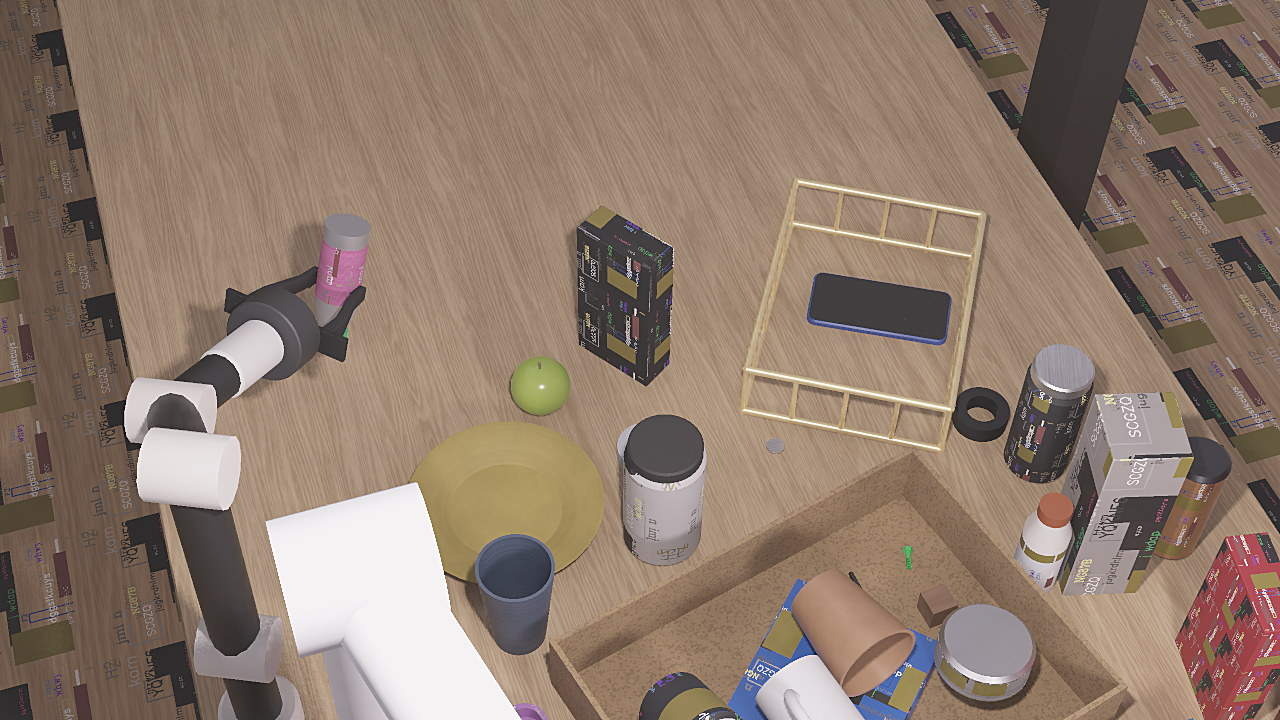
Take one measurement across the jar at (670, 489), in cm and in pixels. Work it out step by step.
Real size ≈ 7.2 cm
Edge pixels: (623, 487), (703, 491)
Size in the image = sqrt((703 - 623)^2 + (491 - 487)^2) = 80 px
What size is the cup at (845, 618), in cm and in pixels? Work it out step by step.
Real size ≈ 11.2 cm
Edge pixels: (815, 577), (889, 676)
Size in the image = sqrt((889 - 815)^2 + (676 - 577)^2) = 124 px
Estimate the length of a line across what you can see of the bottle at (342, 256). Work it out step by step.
Real size ≈ 9.9 cm
Edge pixels: (334, 317), (349, 214)
Size in the image = sqrt((349 - 334)^2 + (317 - 214)^2) = 104 px
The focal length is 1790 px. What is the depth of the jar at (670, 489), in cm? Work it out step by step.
Depth = focal length * real size / size in the image = 1790 * 7.2 / 80 = 161.1 cm
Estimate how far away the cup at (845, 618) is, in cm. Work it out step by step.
Depth = focal length * real size / size in the image = 1790 * 11.2 / 124 = 161.7 cm
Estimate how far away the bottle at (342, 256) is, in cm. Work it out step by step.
Depth = focal length * real size / size in the image = 1790 * 9.9 / 104 = 170.4 cm
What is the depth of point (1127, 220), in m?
3.294
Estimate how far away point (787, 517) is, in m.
1.638
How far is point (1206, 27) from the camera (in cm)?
363.8
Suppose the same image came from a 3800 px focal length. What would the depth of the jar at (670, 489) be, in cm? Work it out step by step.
Depth = focal length * real size / size in the image = 3800 * 7.2 / 80 = 342.0 cm
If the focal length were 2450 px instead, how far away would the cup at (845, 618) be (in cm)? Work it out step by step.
Depth = focal length * real size / size in the image = 2450 * 11.2 / 124 = 221.3 cm
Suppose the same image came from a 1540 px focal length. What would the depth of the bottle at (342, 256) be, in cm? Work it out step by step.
Depth = focal length * real size / size in the image = 1540 * 9.9 / 104 = 146.6 cm
